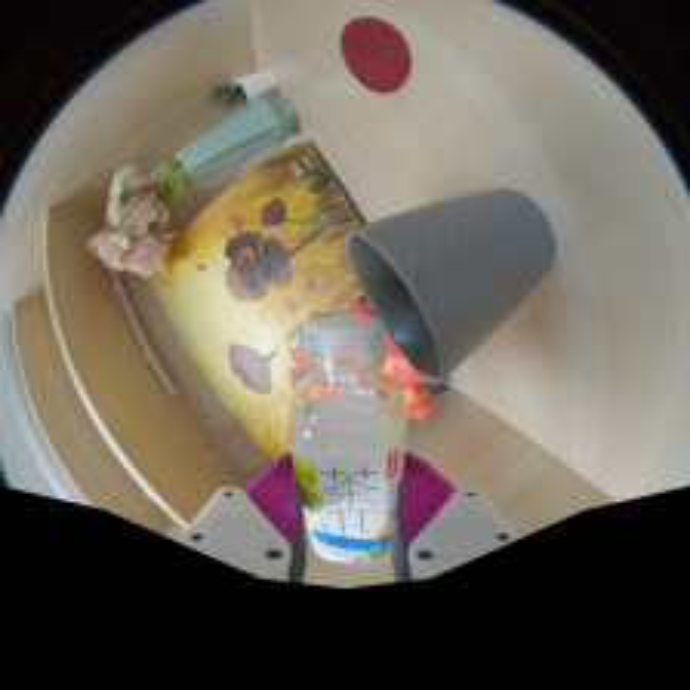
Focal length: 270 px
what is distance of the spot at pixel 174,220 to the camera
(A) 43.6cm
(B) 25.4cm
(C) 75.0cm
A
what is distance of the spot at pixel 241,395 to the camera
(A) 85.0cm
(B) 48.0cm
B
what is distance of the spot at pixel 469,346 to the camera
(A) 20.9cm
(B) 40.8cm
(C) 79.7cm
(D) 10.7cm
D
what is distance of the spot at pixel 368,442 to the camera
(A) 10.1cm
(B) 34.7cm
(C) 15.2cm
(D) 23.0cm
A
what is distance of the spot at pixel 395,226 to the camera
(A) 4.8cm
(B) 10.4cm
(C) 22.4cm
B
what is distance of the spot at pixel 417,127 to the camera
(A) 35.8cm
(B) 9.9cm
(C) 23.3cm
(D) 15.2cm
D
